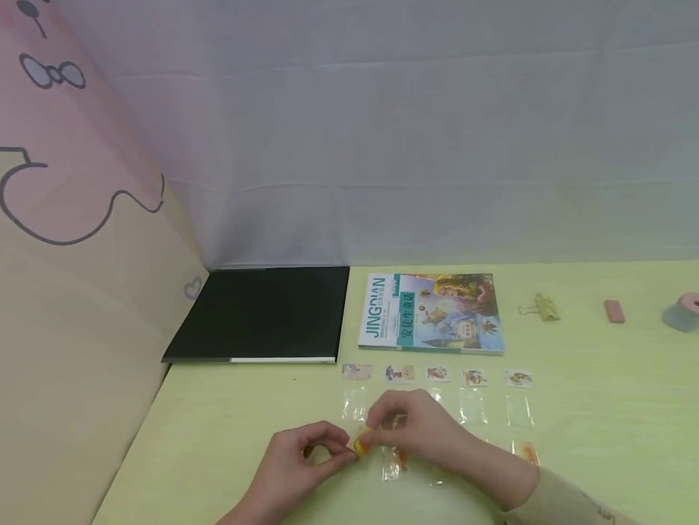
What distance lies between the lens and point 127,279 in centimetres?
55.4

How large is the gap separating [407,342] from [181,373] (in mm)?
390

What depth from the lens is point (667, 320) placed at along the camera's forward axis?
51.9cm

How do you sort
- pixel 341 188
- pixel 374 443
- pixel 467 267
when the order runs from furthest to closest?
1. pixel 467 267
2. pixel 341 188
3. pixel 374 443

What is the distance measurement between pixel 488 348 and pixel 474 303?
9.1 cm

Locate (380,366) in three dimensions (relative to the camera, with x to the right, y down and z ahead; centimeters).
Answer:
(5.1, 18.5, 55.9)

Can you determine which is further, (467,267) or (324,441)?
(467,267)

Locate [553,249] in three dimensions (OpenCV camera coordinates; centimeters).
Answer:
(35.4, -2.5, 58.3)

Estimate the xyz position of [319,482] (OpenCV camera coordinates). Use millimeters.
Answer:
(-33, 272, 391)

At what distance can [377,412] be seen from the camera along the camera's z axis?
17.51 inches

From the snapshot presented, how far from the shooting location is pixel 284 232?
662 millimetres

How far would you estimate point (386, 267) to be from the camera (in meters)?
0.69

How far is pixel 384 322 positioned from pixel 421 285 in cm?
10.8

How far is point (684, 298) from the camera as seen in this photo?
0.49 metres

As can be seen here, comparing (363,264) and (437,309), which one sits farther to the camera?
(363,264)

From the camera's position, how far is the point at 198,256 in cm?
73.6

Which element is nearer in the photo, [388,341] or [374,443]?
[374,443]

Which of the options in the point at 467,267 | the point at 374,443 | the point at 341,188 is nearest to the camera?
the point at 374,443

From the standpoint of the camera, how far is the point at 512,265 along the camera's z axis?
62.4 centimetres

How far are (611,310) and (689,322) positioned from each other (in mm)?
99

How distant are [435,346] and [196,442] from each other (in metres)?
0.40

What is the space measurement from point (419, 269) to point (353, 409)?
300 mm

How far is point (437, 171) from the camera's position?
516 mm
